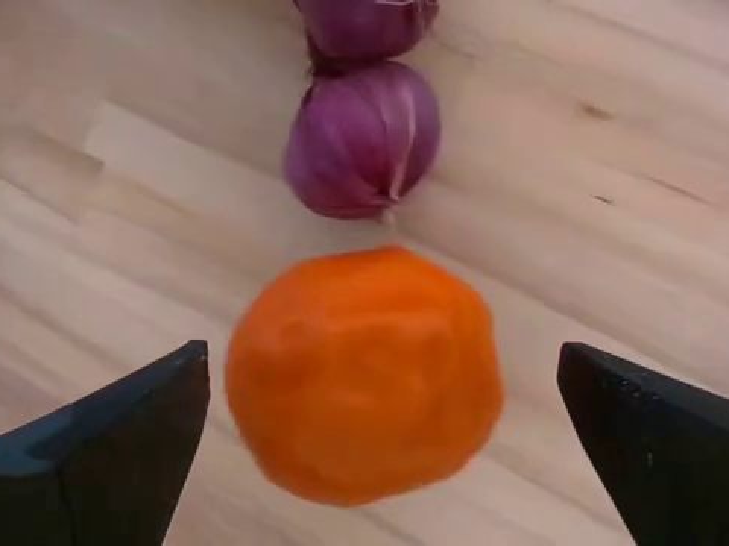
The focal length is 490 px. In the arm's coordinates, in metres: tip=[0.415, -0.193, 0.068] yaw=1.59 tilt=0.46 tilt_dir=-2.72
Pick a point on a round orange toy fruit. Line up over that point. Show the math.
Round orange toy fruit: at (365, 372)
Where the gripper would land: (392, 359)
Gap right in the picture ≈ -0.006 m
Gap up in the picture ≈ -0.002 m
Picture right, in the arm's axes = (cos(yaw), sin(yaw)) = (cos(1.59), sin(1.59)) = (-0.019, 1.000)
Picture up, in the arm's axes = (-sin(yaw), cos(yaw)) = (-1.000, -0.019)
Move = gap right × picture right + gap up × picture up = -0.006 × (-0.019, 1.000) + (-0.002) × (-1.000, -0.019) = (0.002, -0.006) m
Goal = tip + move = (0.415, -0.193) + (0.002, -0.006) = (0.417, -0.199) m
Distance to move = √(0.002² + (-0.006)²) = 0.006 m
Lined up before moving (within 0.02 m)? 0.006 < 0.02, so yes
